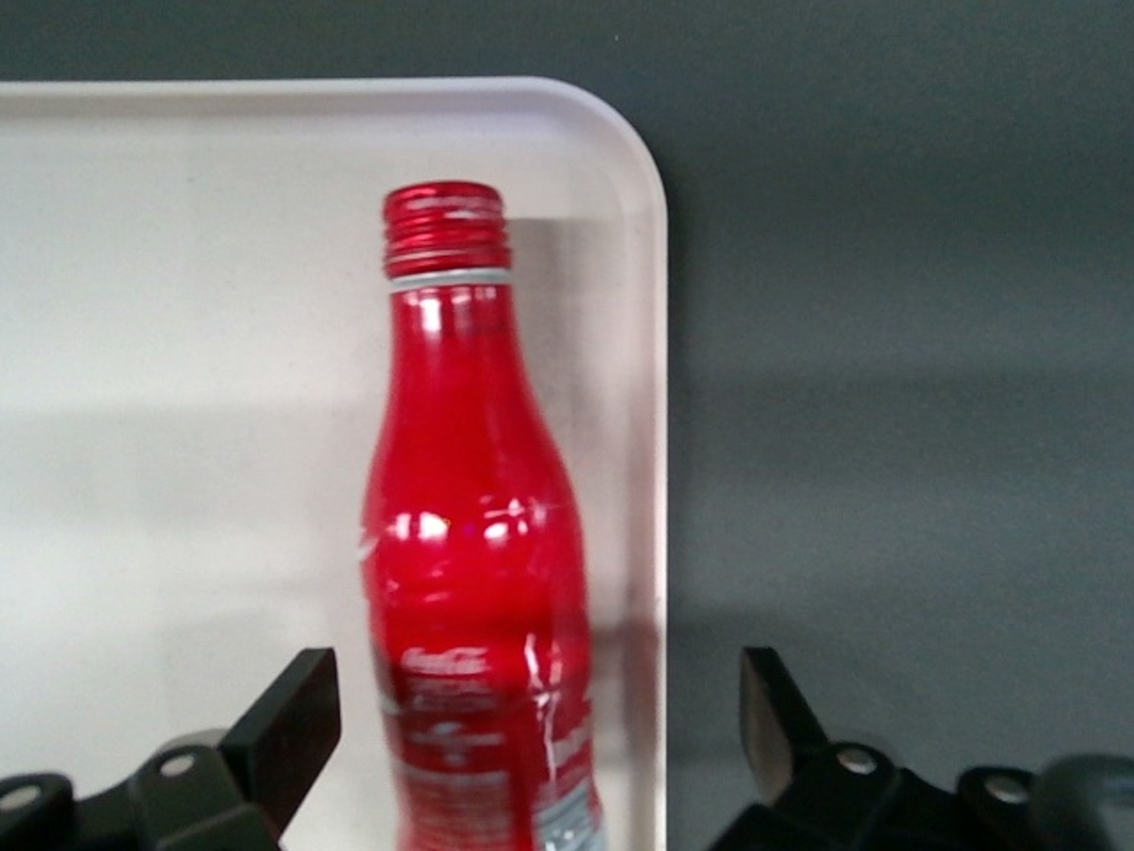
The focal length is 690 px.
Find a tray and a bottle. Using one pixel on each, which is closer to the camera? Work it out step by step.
Tray: pixel (179, 355), depth ≈ 18.2 cm
Bottle: pixel (472, 585), depth ≈ 13.7 cm
Depths: 13.7 < 18.2
Closer: bottle
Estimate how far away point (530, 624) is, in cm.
14.0
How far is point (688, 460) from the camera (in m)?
0.191
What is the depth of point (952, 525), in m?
0.195
